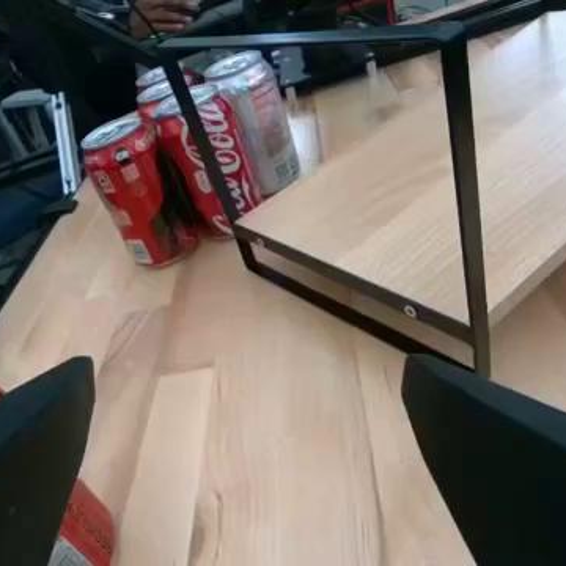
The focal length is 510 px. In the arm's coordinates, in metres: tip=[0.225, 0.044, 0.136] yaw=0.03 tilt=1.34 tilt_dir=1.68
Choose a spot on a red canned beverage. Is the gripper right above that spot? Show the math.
Red canned beverage: pixel (118, 143)
Spot straight below the gripper: below the picture
Offset right in the picture ≈ -0.095 m
Offset up in the picture ≈ 0.314 m
Picture right, in the arm's axes = (cos(yaw), sin(yaw)) = (cos(0.03), sin(0.03)) = (1.000, 0.030)
Picture up, in the arm's axes = (-sin(yaw), cos(yaw)) = (-0.030, 1.000)
Move = offset right × picture right + offset up × picture up = -0.095 × (1.000, 0.030) + 0.314 × (-0.030, 1.000) = (-0.104, 0.311) m
Target = tip + move = (0.225, 0.044) + (-0.104, 0.311) = (0.121, 0.355) m
Distance to move = √((-0.104)² + 0.311²) = 0.328 m
Lined up (within 0.02 m)? 0.328 ≥ 0.02, so no
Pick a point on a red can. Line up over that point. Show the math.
Red can: pixel (219, 118)
Spot straight below the gripper: below the picture
Offset right in the picture ≈ -0.016 m
Offset up in the picture ≈ 0.336 m
Picture right, in the arm's axes = (cos(yaw), sin(yaw)) = (cos(0.03), sin(0.03)) = (1.000, 0.030)
Picture up, in the arm's axes = (-sin(yaw), cos(yaw)) = (-0.030, 1.000)
Move = offset right × picture right + offset up × picture up = -0.016 × (1.000, 0.030) + 0.336 × (-0.030, 1.000) = (-0.026, 0.336) m
Target = tip + move = (0.225, 0.044) + (-0.026, 0.336) = (0.199, 0.380) m
Distance to move = √((-0.026)² + 0.336²) = 0.337 m
Lined up before moving (within 0.02 m)? 0.337 ≥ 0.02, so no
